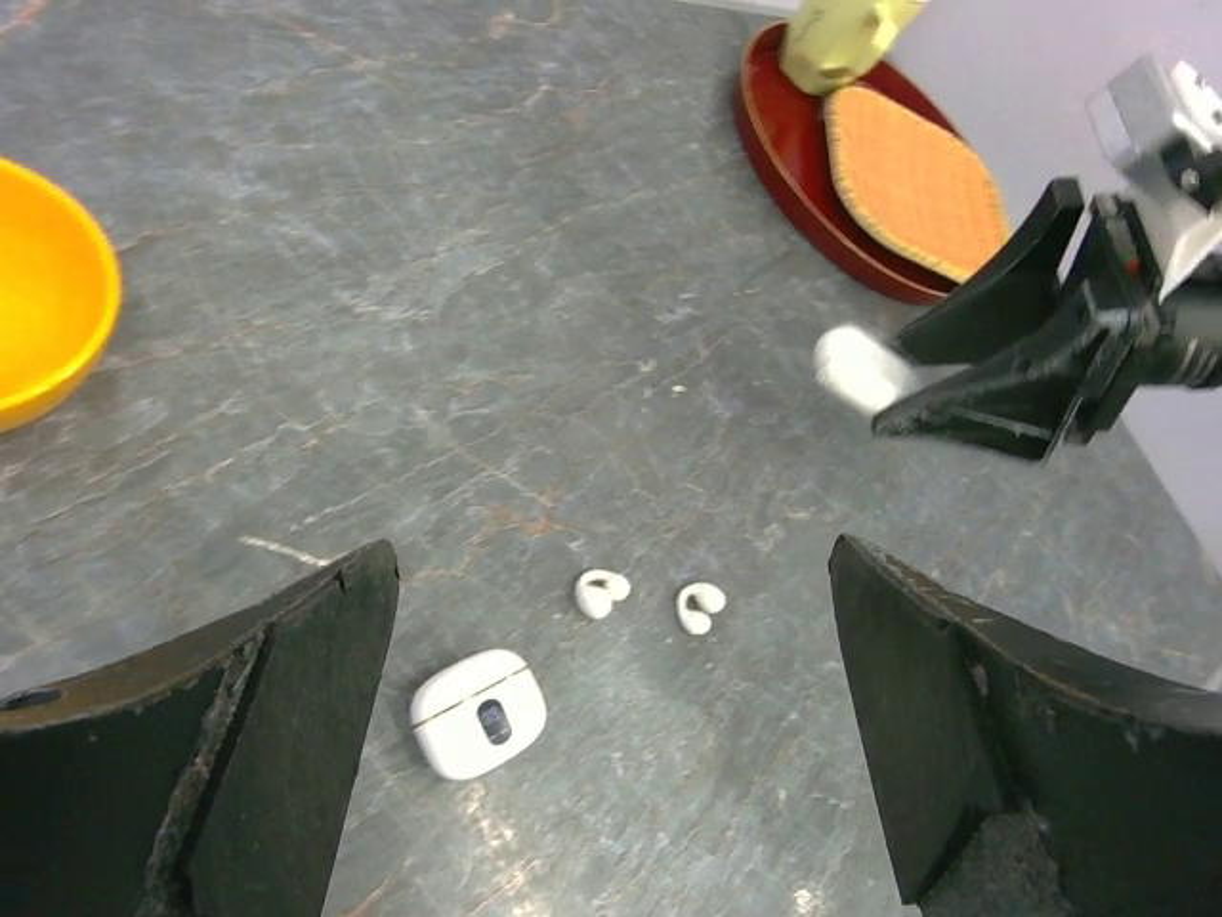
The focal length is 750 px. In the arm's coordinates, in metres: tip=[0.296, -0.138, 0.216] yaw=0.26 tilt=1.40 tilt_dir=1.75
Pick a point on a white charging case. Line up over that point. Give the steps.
White charging case: at (482, 711)
Going straight down, the gripper lands at: (418, 713)
Error right in the image ≈ 0.025 m
Error up in the image ≈ 0.002 m
Image right, in the arm's axes = (cos(yaw), sin(yaw)) = (cos(0.26), sin(0.26)) = (0.966, 0.257)
Image up, in the arm's axes = (-sin(yaw), cos(yaw)) = (-0.257, 0.966)
Move = error right × image right + error up × image up = 0.025 × (0.966, 0.257) + 0.002 × (-0.257, 0.966) = (0.024, 0.008) m
Goal = tip + move = (0.296, -0.138) + (0.024, 0.008) = (0.320, -0.130) m
Length of the move = √(0.024² + 0.008²) = 0.025 m
Lined up before the move (within 0.02 m)? 0.025 ≥ 0.02, so no
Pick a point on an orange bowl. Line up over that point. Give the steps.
Orange bowl: at (62, 285)
Going straight down, the gripper lands at: (418, 713)
Error right in the image ≈ -0.160 m
Error up in the image ≈ 0.144 m
Image right, in the arm's axes = (cos(yaw), sin(yaw)) = (cos(0.26), sin(0.26)) = (0.966, 0.257)
Image up, in the arm's axes = (-sin(yaw), cos(yaw)) = (-0.257, 0.966)
Move = error right × image right + error up × image up = -0.160 × (0.966, 0.257) + 0.144 × (-0.257, 0.966) = (-0.192, 0.098) m
Goal = tip + move = (0.296, -0.138) + (-0.192, 0.098) = (0.104, -0.040) m
Length of the move = √((-0.192)² + 0.098²) = 0.216 m
Lined up before the move (within 0.02 m)? 0.216 ≥ 0.02, so no
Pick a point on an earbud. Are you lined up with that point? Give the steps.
Earbud: at (600, 587)
Going straight down, the gripper lands at: (418, 713)
Error right in the image ≈ 0.083 m
Error up in the image ≈ 0.068 m
Image right, in the arm's axes = (cos(yaw), sin(yaw)) = (cos(0.26), sin(0.26)) = (0.966, 0.257)
Image up, in the arm's axes = (-sin(yaw), cos(yaw)) = (-0.257, 0.966)
Move = error right × image right + error up × image up = 0.083 × (0.966, 0.257) + 0.068 × (-0.257, 0.966) = (0.063, 0.087) m
Goal = tip + move = (0.296, -0.138) + (0.063, 0.087) = (0.359, -0.051) m
Length of the move = √(0.063² + 0.087²) = 0.107 m
Lined up (within 0.02 m)? 0.107 ≥ 0.02, so no
